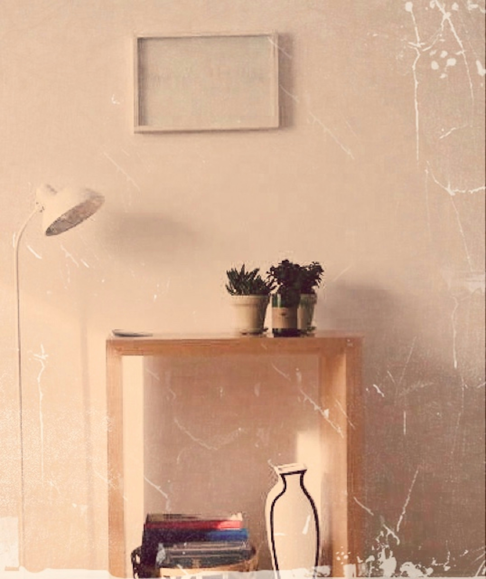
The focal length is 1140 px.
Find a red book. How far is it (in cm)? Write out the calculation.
Pixel: (192, 522)
Endpoints: (145, 521), (243, 523)
Apparent size = √((243 - 145)² + (523 - 521)²) = 98 px
Actual size ≈ 29.2 cm
Depth = focal length × actual size / apparent size = 1140 × 29.2 / 98 = 339.7 cm
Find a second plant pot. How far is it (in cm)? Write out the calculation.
Pixel: (284, 318)
Endpoints: (277, 293), (289, 337)
Apparent size = √((289 - 277)² + (337 - 293)²) = 46 px
Actual size ≈ 13.4 cm
Depth = focal length × actual size / apparent size = 1140 × 13.4 / 46 = 332.1 cm
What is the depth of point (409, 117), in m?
3.462
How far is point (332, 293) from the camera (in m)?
3.525
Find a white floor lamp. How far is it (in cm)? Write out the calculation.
Pixel: (52, 222)
Endpoints: (20, 564), (63, 190)
Apparent size = √((63 - 20)² + (564 - 190)²) = 376 px
Actual size ≈ 111.0 cm
Depth = focal length × actual size / apparent size = 1140 × 111.0 / 376 = 336.5 cm
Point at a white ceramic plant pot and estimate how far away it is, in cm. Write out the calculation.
Pixel: (249, 313)
Endpoints: (247, 333), (252, 295)
Apparent size = √((252 - 247)² + (333 - 295)²) = 38 px
Actual size ≈ 11.4 cm
Depth = focal length × actual size / apparent size = 1140 × 11.4 / 38 = 342.0 cm
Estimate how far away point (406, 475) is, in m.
3.482
